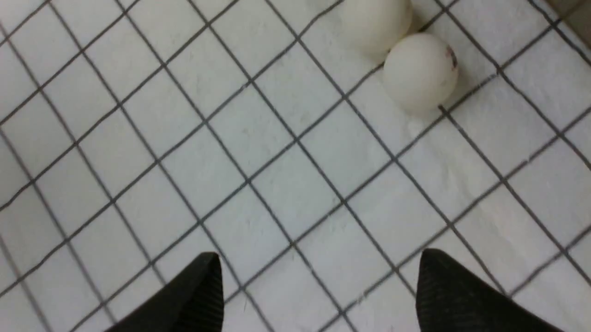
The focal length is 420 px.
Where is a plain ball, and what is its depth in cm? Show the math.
Position in the image: (421, 69)
Edges: (397, 44), (444, 100)
Apparent span = sqrt((444 - 397)^2 + (100 - 44)^2) = 73 px
Actual span ≈ 4.3 cm
Distance = focal length * actual span / apparent span = 420 * 4.3 / 73 = 24.7 cm
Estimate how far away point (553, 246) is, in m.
0.25
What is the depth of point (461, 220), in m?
0.26
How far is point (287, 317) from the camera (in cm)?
27.1
